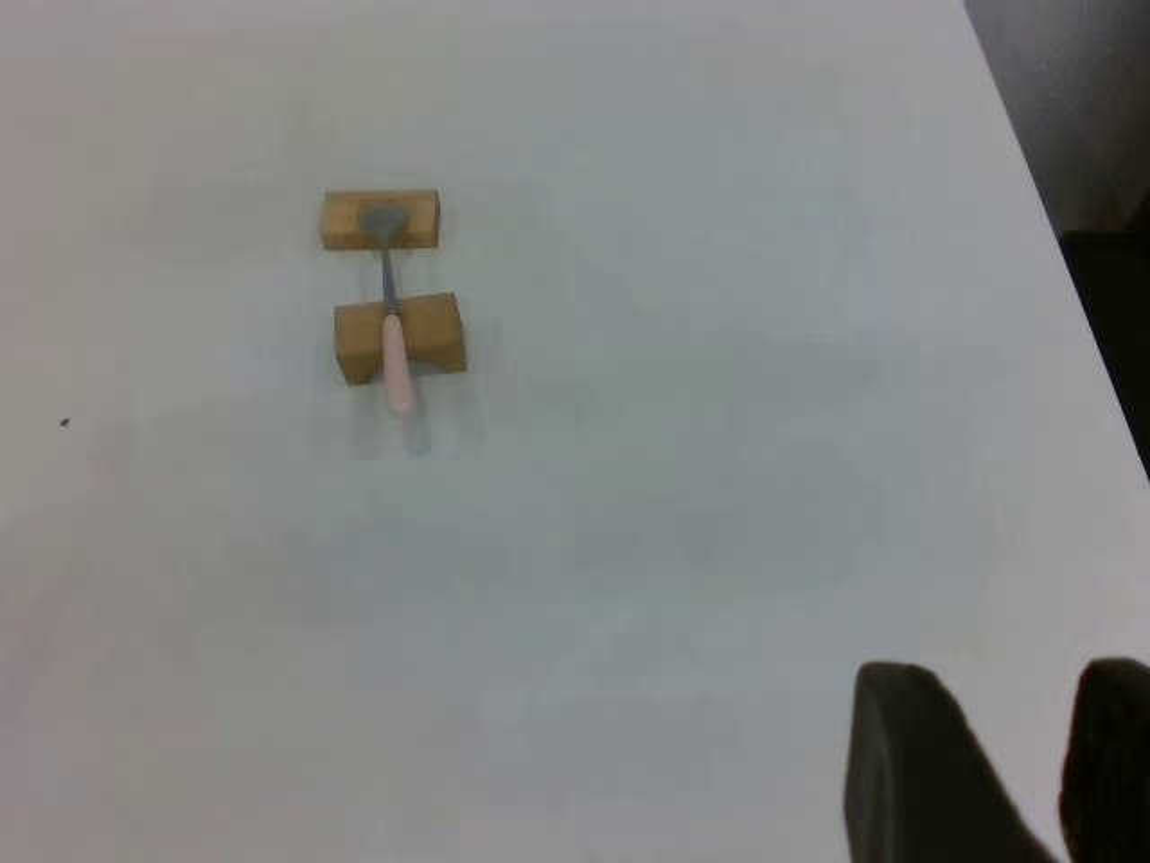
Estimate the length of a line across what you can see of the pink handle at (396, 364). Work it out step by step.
Actual size ≈ 5.1 cm
Opposite edges: (392, 314), (401, 416)
Apparent size = √((401 − 392)² + (416 − 314)²) = 102 px
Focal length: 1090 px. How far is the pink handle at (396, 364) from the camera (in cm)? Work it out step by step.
Distance = focal length × actual size / apparent size = 1090 × 5.1 / 102 = 54.5 cm
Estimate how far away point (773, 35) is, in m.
0.655
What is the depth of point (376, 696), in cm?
46.2
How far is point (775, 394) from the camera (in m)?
0.534
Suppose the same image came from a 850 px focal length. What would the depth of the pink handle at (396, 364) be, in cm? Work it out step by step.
Distance = focal length × actual size / apparent size = 850 × 5.1 / 102 = 42.5 cm
